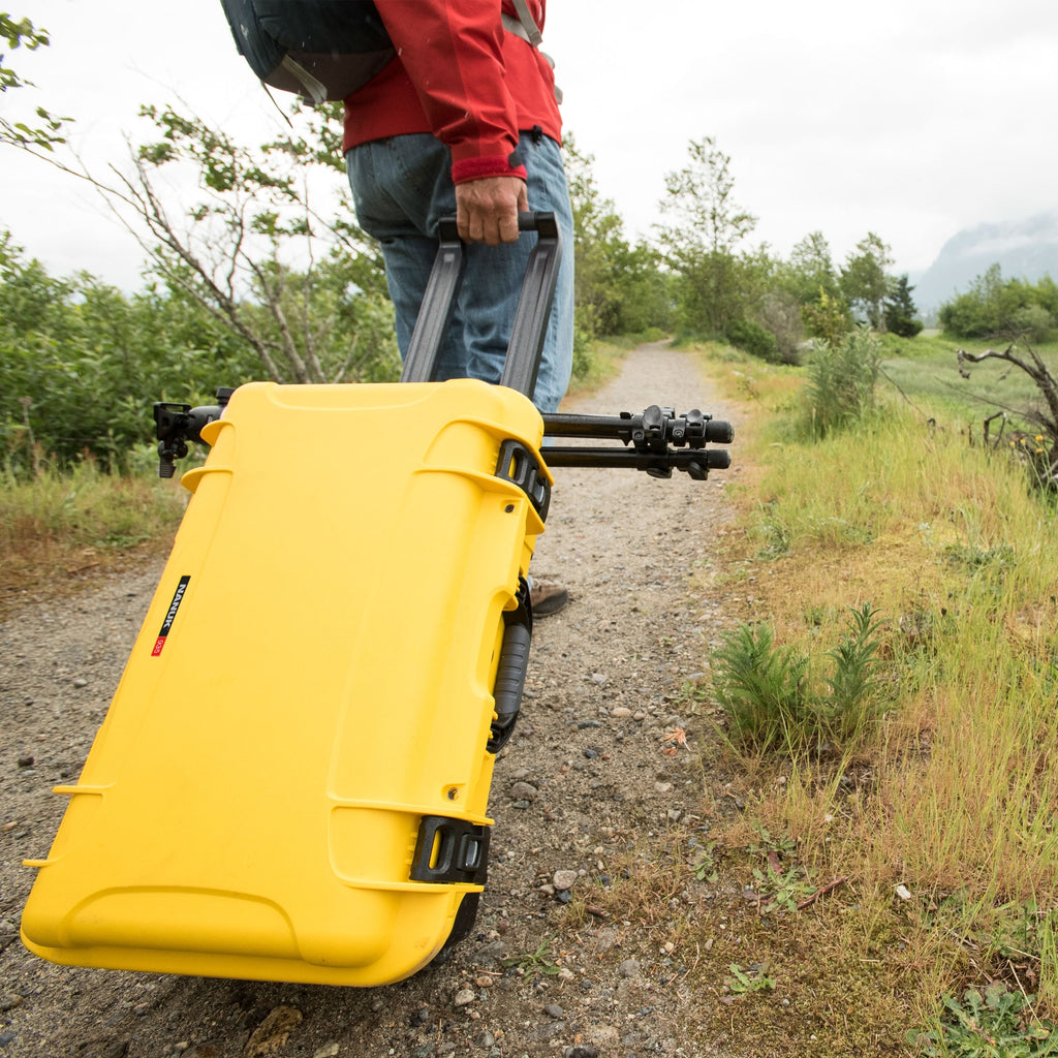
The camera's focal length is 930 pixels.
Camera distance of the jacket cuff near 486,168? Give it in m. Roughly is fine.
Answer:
About 1.28 meters.
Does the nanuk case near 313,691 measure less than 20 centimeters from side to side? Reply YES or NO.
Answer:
NO.
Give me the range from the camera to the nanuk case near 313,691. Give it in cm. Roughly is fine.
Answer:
About 97 centimeters.
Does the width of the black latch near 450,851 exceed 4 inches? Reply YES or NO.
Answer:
NO.
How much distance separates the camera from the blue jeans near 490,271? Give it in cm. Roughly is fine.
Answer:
About 145 centimeters.
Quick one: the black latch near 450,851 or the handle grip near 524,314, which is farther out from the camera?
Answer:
The handle grip.
